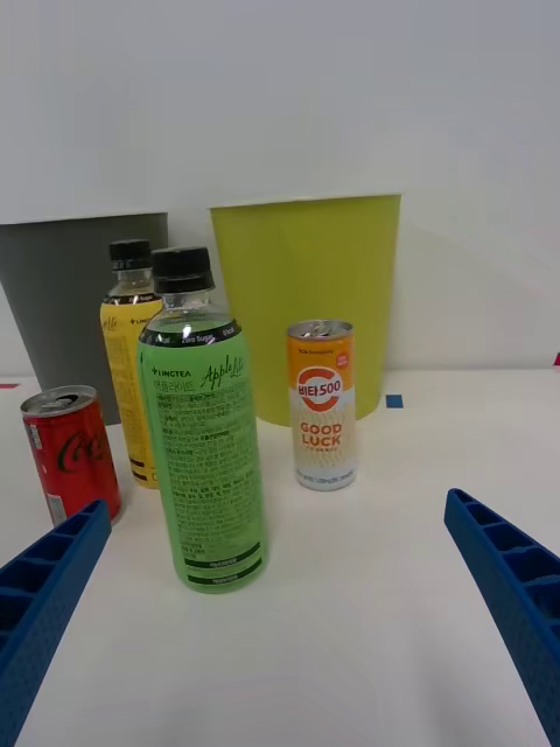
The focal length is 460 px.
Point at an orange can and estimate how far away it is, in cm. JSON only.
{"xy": [321, 403], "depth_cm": 34.8}
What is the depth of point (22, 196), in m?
0.597
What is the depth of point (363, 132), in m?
0.523
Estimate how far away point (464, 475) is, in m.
0.387
